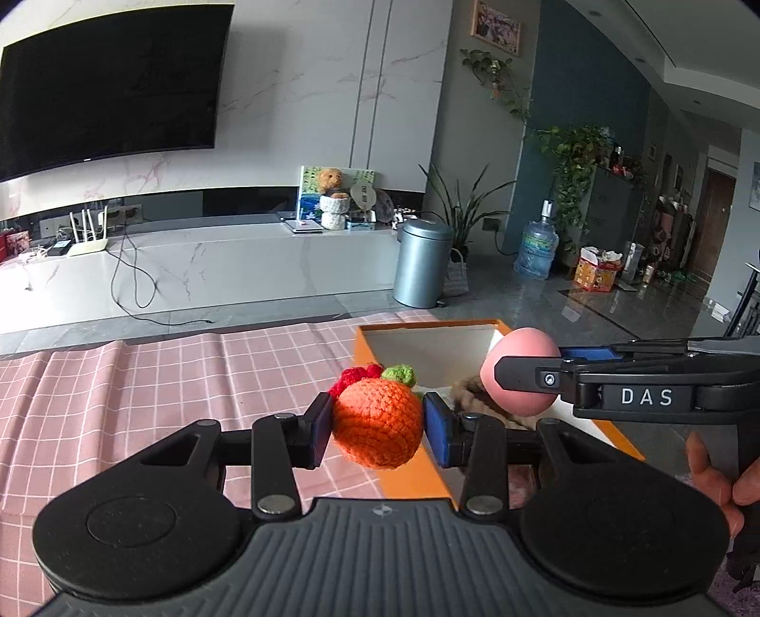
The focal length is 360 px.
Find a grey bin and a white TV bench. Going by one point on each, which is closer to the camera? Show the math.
Grey bin: at (423, 264), depth ≈ 162.4 cm
White TV bench: at (214, 266), depth ≈ 139.2 cm
Depths: 139.2 < 162.4
Answer: white TV bench
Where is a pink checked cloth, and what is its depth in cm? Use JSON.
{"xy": [190, 380], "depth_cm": 45.1}
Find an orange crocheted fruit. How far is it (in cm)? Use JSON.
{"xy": [375, 423], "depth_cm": 12.6}
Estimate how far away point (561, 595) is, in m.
0.04
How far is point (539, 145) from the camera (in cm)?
215.3
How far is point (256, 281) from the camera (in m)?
1.52
